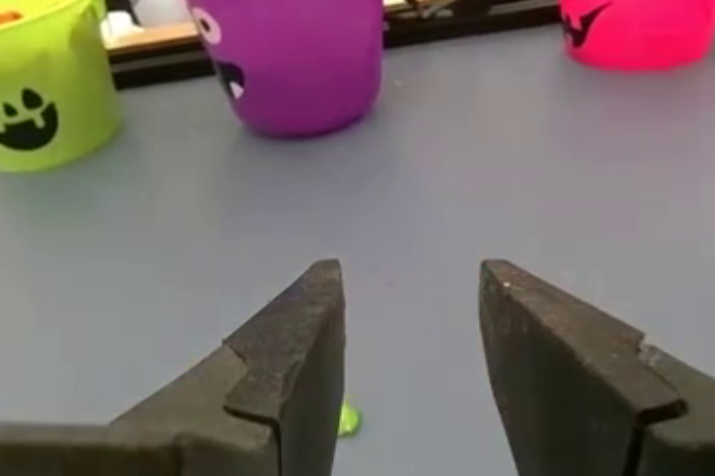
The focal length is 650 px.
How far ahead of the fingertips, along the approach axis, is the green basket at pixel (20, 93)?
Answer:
359 mm
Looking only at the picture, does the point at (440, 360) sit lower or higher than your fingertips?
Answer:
lower
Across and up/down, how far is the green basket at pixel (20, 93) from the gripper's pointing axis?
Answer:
left by 250 mm / down by 38 mm
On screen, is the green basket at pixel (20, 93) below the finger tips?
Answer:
no
